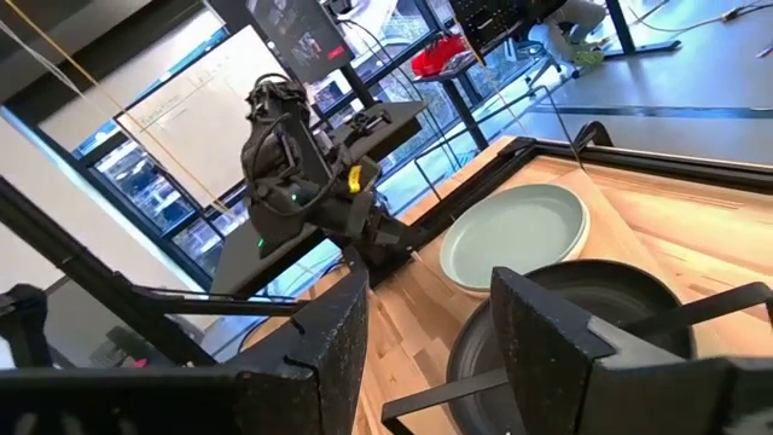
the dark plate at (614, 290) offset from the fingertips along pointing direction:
8 in
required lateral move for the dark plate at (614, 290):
Right
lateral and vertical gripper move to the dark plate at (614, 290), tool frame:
Right 7 in, then down 5 in
